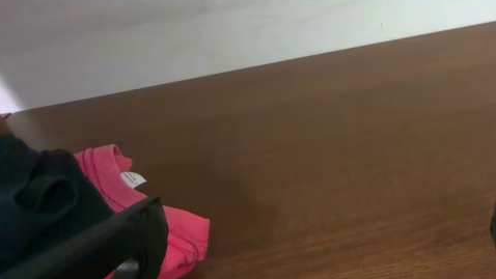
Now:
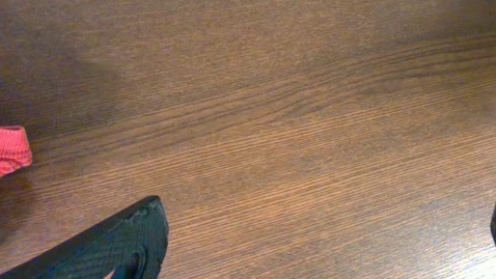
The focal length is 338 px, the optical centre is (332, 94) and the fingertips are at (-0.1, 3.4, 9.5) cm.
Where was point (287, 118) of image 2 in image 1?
[430, 248]
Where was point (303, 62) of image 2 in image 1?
[441, 197]
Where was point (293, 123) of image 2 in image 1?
[438, 254]
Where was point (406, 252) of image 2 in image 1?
out of view
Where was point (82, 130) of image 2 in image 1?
[241, 252]
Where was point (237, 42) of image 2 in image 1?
[376, 182]
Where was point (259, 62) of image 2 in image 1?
[398, 198]
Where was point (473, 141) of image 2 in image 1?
out of view
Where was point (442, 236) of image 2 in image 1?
out of view
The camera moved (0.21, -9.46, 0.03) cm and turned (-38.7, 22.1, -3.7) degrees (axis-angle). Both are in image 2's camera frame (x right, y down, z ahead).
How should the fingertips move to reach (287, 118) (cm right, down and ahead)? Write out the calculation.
Same point in image 1: (430, 248)
Lens distortion: small
With the camera's turn undone = (430, 248) rotated by (38.7, -22.1, 3.7) degrees = (288, 6)
Parallax in y = 6 - 118 = -112 px
Pixels from centre = 6 - 94 = -88 px
Depth = (focal length * move down - pixels from centre * move ahead) / parallax = (338 * (-9.46) - (-88) * 0.03) / (-112) = (-3197.48 - (-2.64)) / (-112) = -3194.84 / (-112) = 28.5 cm
Right of the camera = (x - centre x) * depth / focal length = (287 - 332) * 28.5 / 338 = -3.8 cm
Down from the camera = (y - centre y) * depth / focal length = (118 - 94) * 28.5 / 338 = 2.0 cm
Offset = (right, down, depth) - fingertips = (-3.8, 2.0, 28.5) - (-0.1, 3.4, 9.5) = (-3.7, -1.4, 19.0) cm
Is that point where the fingertips would close? no
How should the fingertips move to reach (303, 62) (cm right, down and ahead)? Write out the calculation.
Same point in image 1: (441, 197)
Lens distortion: small
With the camera's turn undone = (441, 197) rotated by (38.7, -22.1, 3.7) degrees = (304, -41)
Parallax in y = -41 - 62 = -103 px
Pixels from centre = -41 - 94 = -135 px
Depth = (focal length * move down - pixels from centre * move ahead) / parallax = (338 * (-9.46) - (-135) * 0.03) / (-103) = (-3197.48 - (-4.05)) / (-103) = -3193.43 / (-103) = 31.0 cm
Right of the camera = (x - centre x) * depth / focal length = (303 - 332) * 31.0 / 338 = -2.7 cm
Down from the camera = (y - centre y) * depth / focal length = (62 - 94) * 31.0 / 338 = -2.9 cm
Offset = (right, down, depth) - fingertips = (-2.7, -2.9, 31.0) - (-0.1, 3.4, 9.5) = (-2.6, -6.3, 21.5) cm
Is that point where the fingertips would close? no
